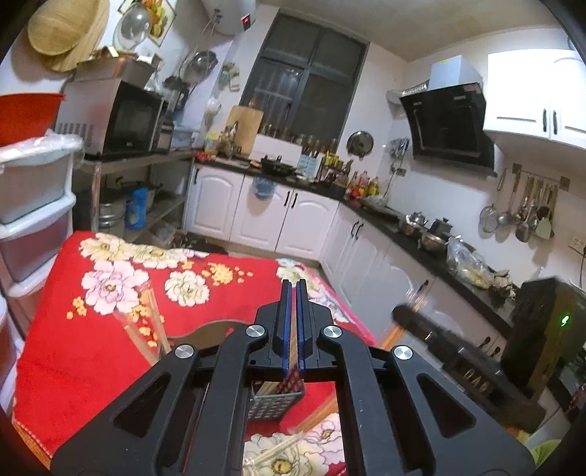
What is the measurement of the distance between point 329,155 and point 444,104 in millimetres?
1315

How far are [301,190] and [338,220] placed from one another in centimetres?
39.9

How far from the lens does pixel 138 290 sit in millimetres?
393

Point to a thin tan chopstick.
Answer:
[294,348]

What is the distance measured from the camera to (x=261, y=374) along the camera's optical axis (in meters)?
0.065

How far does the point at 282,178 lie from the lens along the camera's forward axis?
1.799m

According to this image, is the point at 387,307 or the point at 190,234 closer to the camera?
the point at 387,307

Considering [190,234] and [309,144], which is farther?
[309,144]

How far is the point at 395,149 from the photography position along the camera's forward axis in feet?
6.800

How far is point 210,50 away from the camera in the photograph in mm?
1370

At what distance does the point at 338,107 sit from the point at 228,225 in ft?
5.679

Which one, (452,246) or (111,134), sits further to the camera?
(452,246)

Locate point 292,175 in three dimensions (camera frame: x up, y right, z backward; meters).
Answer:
(0.518, -0.002, -1.970)

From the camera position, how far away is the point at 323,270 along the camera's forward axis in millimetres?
2011

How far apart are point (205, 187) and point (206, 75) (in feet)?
3.376

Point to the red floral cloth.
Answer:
[92,348]

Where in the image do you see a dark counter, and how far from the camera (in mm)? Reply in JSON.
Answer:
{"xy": [388, 225], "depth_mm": 1246}

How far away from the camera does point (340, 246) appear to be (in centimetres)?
172.0

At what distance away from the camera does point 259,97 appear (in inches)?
83.64

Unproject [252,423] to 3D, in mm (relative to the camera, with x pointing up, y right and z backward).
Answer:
(-282, -59, -242)
